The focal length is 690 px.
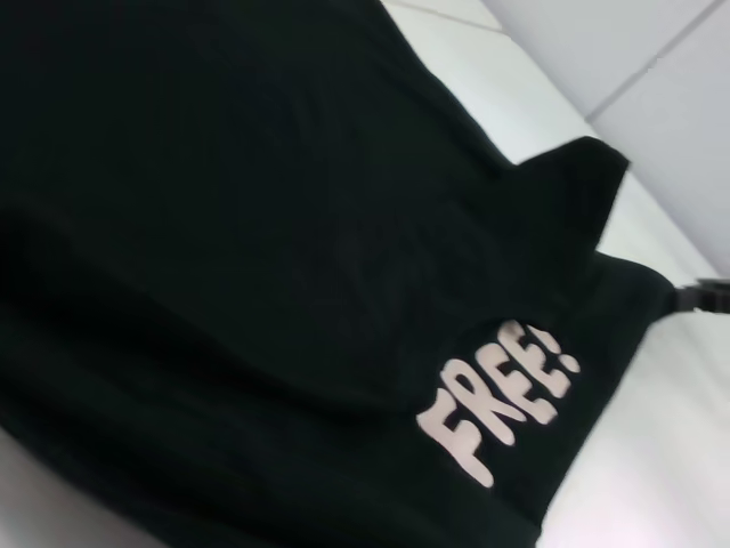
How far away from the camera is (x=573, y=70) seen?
0.933 meters

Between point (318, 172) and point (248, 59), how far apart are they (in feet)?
0.283

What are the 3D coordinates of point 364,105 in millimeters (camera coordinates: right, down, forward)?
(5, -118, 478)

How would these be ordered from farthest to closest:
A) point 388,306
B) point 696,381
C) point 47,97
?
point 696,381 → point 388,306 → point 47,97

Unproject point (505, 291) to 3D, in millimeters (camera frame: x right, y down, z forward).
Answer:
(94, 9, 438)

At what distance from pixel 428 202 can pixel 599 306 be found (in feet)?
0.460

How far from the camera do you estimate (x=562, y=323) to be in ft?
1.488

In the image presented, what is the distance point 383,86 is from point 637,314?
0.243 meters

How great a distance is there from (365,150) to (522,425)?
19.5cm

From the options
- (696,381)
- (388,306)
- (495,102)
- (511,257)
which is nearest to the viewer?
(388,306)

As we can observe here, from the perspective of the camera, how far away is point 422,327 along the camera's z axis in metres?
0.363

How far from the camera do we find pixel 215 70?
38.7 centimetres

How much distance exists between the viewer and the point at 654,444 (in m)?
0.455

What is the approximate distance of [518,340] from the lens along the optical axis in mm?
413

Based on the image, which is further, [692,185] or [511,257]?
[692,185]

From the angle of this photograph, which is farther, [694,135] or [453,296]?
[694,135]

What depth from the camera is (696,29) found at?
84.9cm

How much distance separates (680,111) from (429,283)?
64.0 cm

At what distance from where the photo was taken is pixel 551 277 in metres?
0.472

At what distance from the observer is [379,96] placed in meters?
0.500

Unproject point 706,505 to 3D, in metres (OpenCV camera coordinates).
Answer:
(0.224, 0.146, 0.449)

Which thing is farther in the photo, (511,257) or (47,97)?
(511,257)

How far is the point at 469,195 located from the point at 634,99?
0.529 metres
